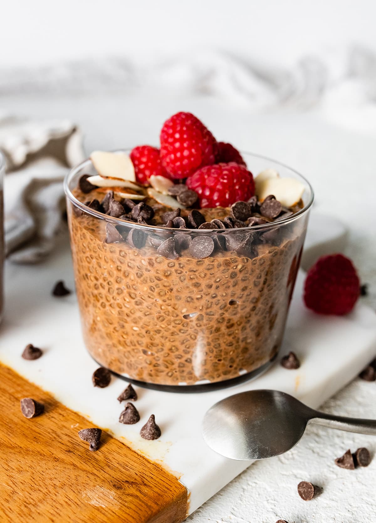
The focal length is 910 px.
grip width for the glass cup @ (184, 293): 0.081 meters
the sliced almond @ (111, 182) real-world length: 0.019 meters
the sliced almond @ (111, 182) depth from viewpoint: 0.315 meters
